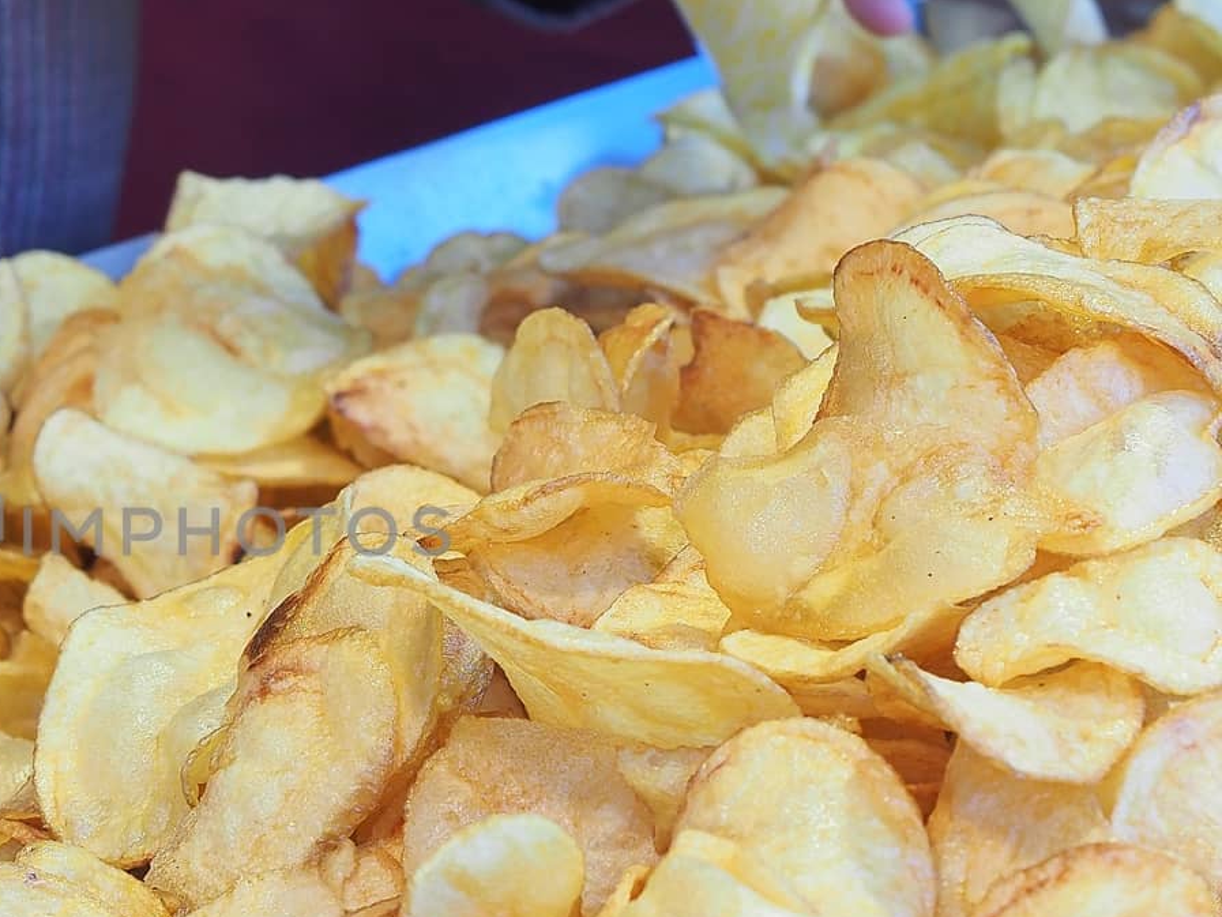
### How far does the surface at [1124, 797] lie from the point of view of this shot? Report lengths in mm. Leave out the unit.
481

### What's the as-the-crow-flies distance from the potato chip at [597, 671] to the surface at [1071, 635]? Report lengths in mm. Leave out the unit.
66

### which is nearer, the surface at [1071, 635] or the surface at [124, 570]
surface at [1071, 635]

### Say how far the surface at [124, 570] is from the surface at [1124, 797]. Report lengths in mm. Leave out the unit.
207

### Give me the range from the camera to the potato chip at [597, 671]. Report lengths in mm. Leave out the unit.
498

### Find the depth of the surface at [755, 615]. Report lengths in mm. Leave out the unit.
513

